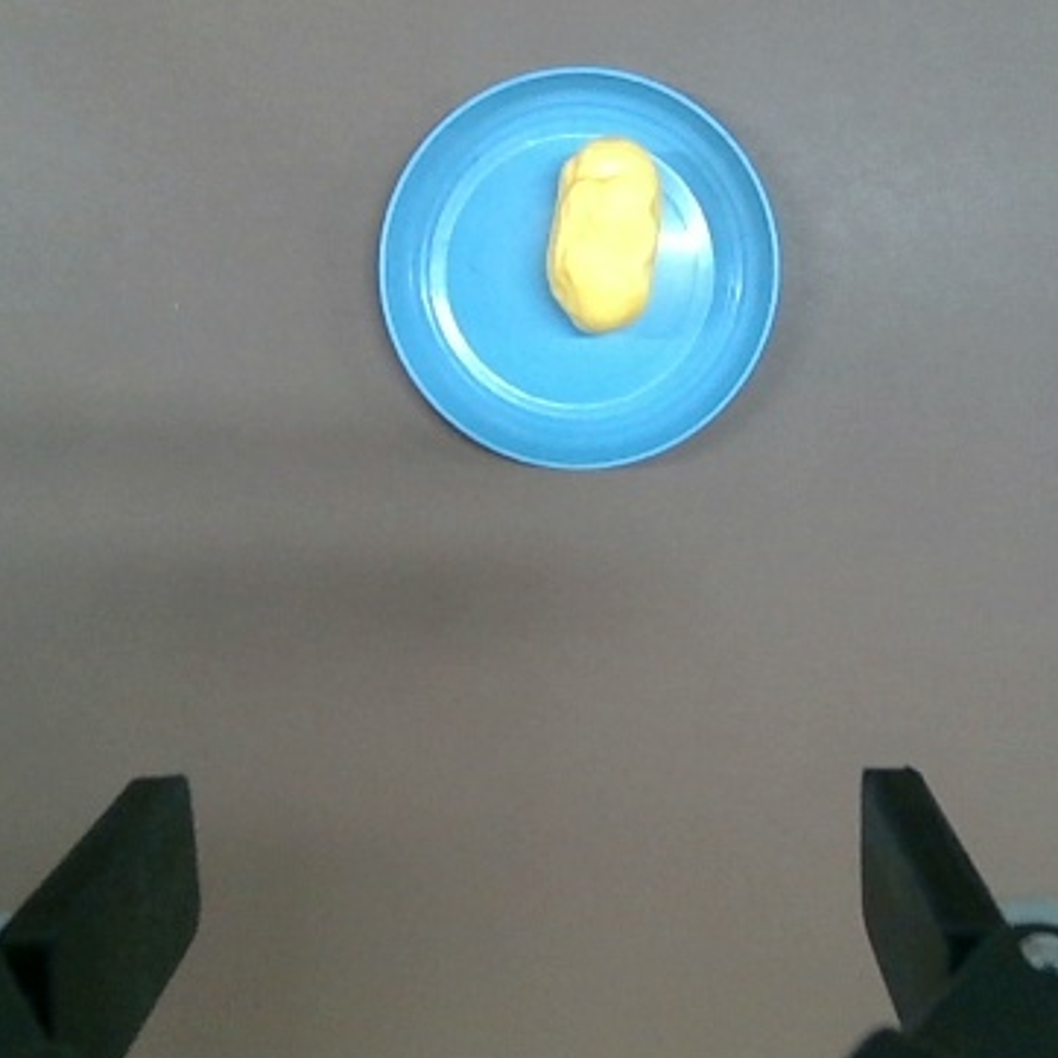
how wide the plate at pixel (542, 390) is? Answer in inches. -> 7.8 inches
